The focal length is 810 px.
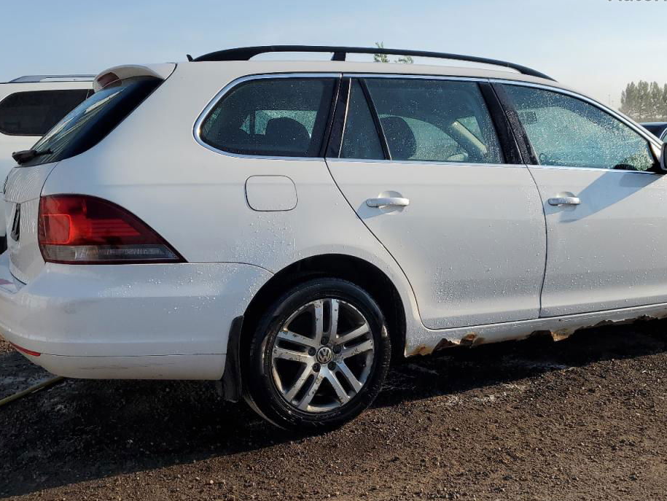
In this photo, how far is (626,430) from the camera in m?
3.78

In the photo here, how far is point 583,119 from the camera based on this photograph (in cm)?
472

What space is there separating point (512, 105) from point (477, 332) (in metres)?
1.29

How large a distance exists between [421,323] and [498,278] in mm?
501

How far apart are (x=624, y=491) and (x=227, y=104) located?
239cm

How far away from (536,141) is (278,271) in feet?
5.81

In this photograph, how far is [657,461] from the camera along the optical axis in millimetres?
3397

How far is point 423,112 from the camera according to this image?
4241mm

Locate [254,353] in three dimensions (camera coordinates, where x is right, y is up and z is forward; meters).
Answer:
(-0.35, -0.46, 3.60)

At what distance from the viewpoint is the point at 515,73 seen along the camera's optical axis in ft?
15.2

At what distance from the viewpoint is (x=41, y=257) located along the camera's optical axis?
3.51 meters

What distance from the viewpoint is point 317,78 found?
13.2ft

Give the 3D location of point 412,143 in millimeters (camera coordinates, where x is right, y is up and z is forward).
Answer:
(401, 543, 4117)

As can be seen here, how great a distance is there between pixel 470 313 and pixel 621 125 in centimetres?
166

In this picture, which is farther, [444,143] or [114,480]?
[444,143]

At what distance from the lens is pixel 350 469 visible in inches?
137

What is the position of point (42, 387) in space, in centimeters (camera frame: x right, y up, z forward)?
(-163, -77, 462)

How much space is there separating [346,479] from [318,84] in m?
1.89

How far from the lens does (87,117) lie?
387cm

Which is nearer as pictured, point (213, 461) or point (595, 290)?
point (213, 461)

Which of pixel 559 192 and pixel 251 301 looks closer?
pixel 251 301
